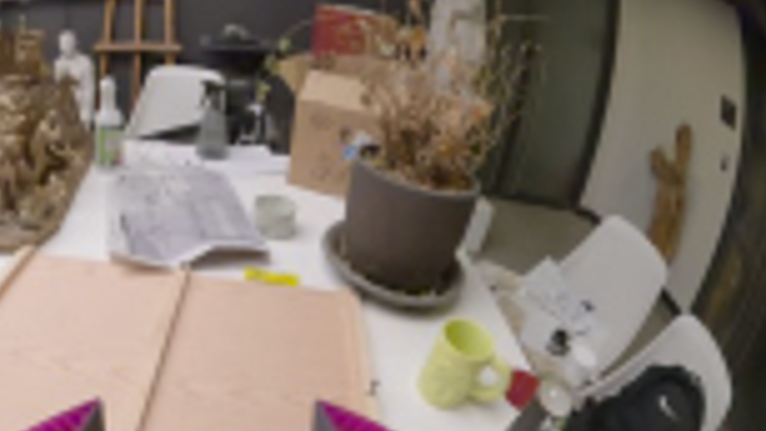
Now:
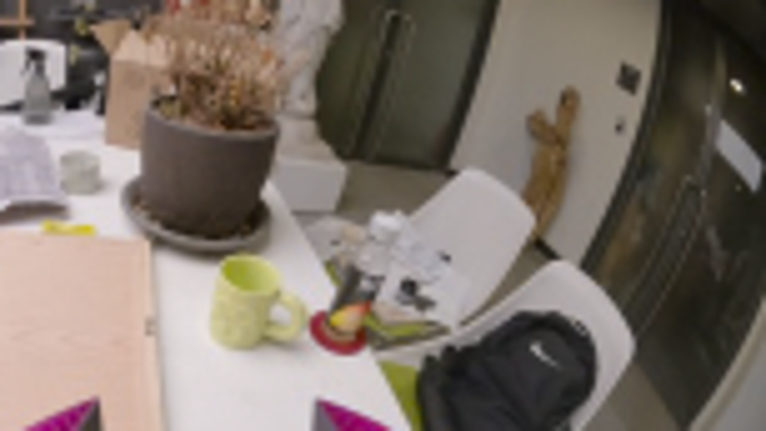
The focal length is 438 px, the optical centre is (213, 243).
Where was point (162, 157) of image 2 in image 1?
[375, 212]
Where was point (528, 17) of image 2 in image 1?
[643, 48]
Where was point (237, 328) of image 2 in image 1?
[451, 389]
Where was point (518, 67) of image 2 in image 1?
[639, 101]
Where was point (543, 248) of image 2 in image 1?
[660, 291]
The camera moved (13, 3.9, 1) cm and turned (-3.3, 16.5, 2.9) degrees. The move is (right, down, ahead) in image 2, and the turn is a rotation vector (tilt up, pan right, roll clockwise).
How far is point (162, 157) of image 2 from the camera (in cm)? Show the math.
Same point in image 1: (375, 212)
Lens distortion: too large to triangulate
Depth by eye ~ 66.1 cm
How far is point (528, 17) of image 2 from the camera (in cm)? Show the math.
Same point in image 1: (643, 48)
Lens distortion: too large to triangulate
Depth by eye ~ 261.0 cm
